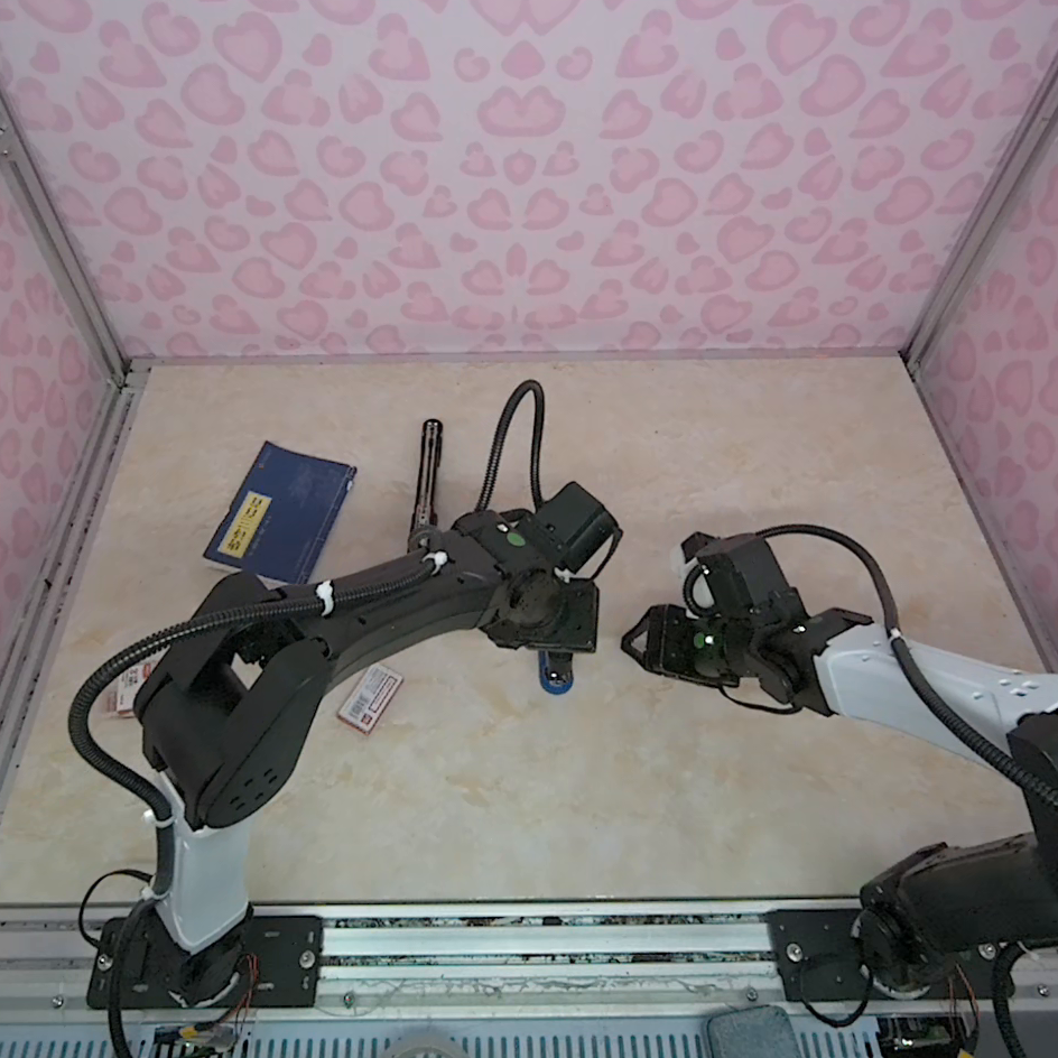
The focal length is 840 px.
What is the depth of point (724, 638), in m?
0.768
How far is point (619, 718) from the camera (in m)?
0.893
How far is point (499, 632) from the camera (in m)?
0.808
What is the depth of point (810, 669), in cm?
64.7
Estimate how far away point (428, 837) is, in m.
0.819
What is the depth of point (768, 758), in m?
0.866
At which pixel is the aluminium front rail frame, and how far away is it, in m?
(520, 976), 0.743 m
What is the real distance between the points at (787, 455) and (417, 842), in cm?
67.5
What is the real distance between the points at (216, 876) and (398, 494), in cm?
55.0
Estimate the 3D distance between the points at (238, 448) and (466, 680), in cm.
44.2
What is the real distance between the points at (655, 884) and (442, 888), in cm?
20.2
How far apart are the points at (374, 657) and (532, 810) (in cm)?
37.8
